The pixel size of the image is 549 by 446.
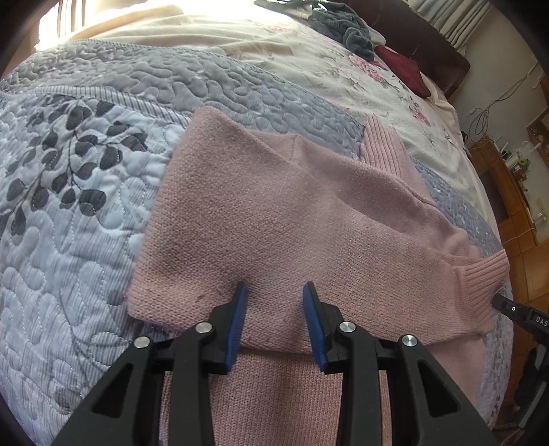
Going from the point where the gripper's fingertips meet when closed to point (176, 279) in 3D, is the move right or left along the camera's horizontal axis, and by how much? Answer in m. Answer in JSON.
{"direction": "left", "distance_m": 0.051}

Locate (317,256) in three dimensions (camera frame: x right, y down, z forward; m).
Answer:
(0.030, 0.016, 0.145)

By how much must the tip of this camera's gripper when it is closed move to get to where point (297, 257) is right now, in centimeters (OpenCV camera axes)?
(1.5, -1.9, 0.8)

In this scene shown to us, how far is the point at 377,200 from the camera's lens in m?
0.209

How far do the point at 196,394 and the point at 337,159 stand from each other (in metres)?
0.213

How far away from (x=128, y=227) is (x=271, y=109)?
19.6 cm

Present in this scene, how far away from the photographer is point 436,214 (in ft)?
0.793

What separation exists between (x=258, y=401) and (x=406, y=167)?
330 mm

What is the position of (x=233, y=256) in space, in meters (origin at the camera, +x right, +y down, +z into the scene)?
(-0.023, 0.013, 0.119)

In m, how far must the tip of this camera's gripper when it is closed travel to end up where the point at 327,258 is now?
0.045

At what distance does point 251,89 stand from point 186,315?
0.815ft

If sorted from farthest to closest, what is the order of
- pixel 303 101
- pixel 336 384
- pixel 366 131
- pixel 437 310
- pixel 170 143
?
pixel 366 131, pixel 303 101, pixel 437 310, pixel 170 143, pixel 336 384

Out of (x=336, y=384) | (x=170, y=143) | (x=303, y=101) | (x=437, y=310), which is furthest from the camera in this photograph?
(x=303, y=101)

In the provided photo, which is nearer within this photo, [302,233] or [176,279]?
[176,279]

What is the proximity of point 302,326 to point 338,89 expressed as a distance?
1.248ft

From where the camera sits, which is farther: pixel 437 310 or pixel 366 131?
pixel 366 131

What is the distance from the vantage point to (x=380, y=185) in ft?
0.668

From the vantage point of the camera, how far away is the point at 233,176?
133 millimetres

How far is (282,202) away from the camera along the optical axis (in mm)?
147

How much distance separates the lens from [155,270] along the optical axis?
0.095m

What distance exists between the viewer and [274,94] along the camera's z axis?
22.3cm

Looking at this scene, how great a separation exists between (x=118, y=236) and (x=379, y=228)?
0.705ft

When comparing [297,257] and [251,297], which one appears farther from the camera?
[297,257]

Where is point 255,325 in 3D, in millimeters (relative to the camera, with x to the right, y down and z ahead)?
(-11, 51, 110)

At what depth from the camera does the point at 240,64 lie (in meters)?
0.216

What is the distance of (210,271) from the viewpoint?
0.110m

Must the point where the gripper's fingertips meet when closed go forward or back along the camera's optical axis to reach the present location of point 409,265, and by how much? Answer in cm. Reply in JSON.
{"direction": "forward", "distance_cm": 5.3}
